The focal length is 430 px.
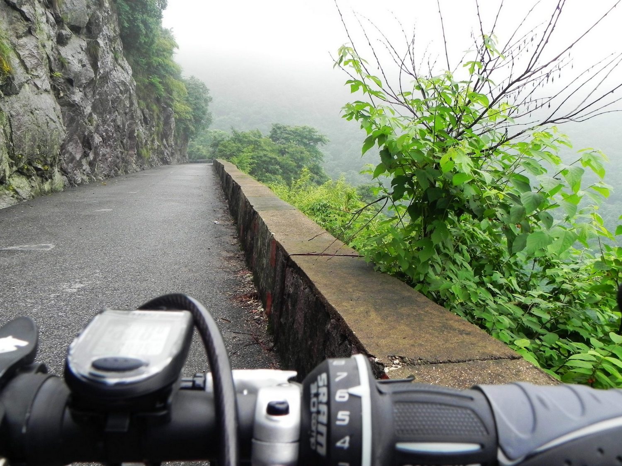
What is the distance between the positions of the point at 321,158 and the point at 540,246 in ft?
171

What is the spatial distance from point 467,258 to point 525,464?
2.40 metres

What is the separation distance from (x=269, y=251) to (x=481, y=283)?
5.05 feet

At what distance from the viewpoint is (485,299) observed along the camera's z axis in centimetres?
262

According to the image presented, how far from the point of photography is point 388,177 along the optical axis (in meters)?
2.72

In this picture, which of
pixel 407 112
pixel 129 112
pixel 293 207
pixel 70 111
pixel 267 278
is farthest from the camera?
pixel 129 112

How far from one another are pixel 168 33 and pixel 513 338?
37.2 metres

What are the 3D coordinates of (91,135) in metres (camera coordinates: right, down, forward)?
(-6.87, -3.05, 13.50)

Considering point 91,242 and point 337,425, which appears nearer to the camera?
point 337,425

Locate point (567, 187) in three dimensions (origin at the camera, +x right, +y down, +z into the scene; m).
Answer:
(1.29, -0.23, 2.16)

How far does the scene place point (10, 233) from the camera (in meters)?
5.40

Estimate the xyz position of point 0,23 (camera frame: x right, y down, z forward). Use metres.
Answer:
(-5.88, -3.96, 8.15)

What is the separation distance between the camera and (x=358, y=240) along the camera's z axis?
387cm

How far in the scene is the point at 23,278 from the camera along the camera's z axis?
3828mm

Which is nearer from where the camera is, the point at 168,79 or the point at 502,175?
the point at 502,175

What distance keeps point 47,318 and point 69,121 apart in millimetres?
10493

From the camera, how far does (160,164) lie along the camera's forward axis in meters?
30.1

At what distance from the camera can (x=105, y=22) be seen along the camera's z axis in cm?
1672

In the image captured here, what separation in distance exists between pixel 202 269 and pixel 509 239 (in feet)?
10.2

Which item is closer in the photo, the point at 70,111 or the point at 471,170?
the point at 471,170

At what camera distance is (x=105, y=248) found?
16.4 feet

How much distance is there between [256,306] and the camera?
11.6ft

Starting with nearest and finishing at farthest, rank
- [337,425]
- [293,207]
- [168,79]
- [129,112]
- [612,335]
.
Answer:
[337,425], [612,335], [293,207], [129,112], [168,79]
